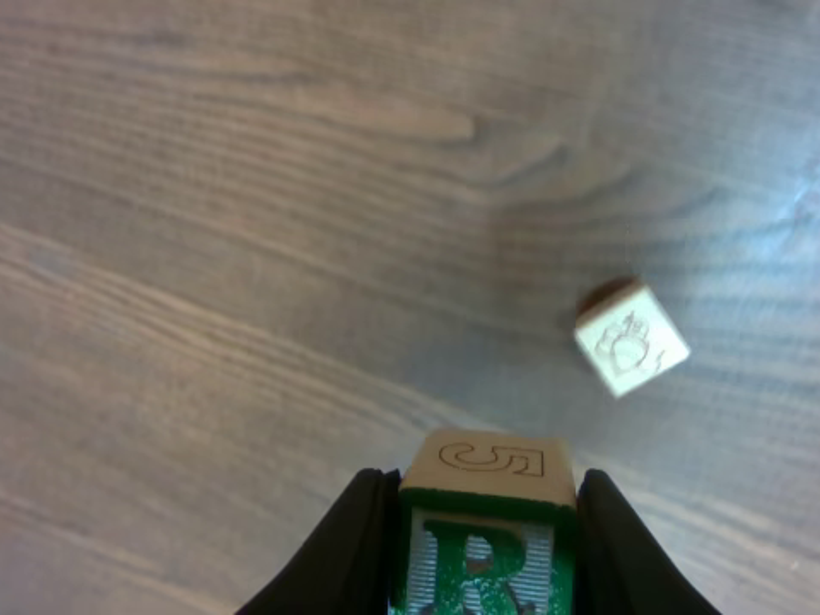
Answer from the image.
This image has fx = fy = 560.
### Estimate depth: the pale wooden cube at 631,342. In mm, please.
Approximately 198 millimeters

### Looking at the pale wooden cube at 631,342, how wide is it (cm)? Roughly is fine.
Approximately 3 centimeters

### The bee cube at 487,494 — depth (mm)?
Approximately 87 millimeters

